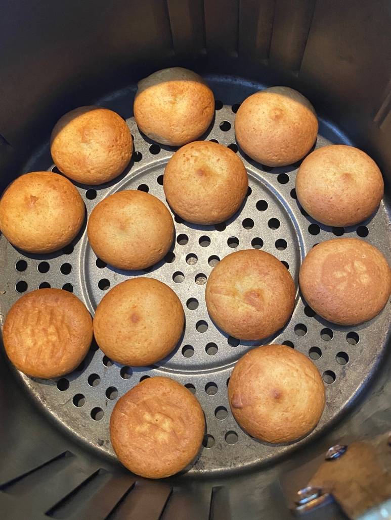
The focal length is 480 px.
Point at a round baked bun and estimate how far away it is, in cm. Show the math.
Position in the image: (157, 428)
Endpoints: (143, 475), (170, 379)
Apparent span = sqrt((170 - 143)**2 + (475 - 379)**2) = 100 px
True span ~ 4.9 cm
Distance = focal length * true span / apparent span = 480 * 4.9 / 100 = 23.5 cm
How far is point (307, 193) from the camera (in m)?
0.25
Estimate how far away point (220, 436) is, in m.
0.25
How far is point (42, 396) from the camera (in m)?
0.26
